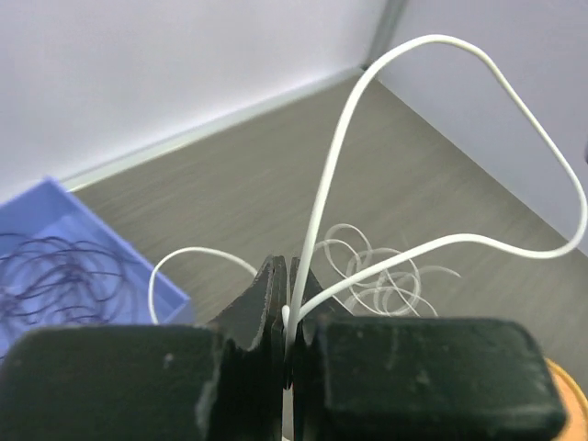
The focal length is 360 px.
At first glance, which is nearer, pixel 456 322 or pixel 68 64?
pixel 456 322

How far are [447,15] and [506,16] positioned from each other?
98 mm

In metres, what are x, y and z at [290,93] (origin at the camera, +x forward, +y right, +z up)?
(0.672, -0.008, 0.241)

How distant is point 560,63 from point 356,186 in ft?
1.116

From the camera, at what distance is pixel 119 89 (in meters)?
0.463

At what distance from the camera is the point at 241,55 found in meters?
0.548

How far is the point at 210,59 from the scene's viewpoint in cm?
51.7

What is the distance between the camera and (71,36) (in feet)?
1.251

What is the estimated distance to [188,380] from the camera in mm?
31

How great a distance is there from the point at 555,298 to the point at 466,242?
0.144 m

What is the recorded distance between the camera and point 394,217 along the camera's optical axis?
1.785ft

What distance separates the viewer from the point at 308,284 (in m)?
0.110

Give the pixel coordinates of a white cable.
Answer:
(330, 184)

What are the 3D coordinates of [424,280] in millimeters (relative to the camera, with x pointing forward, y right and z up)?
(494, 178, -80)

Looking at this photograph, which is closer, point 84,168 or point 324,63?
point 84,168

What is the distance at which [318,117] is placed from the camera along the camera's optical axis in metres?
0.638

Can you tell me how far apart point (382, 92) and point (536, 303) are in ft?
1.496
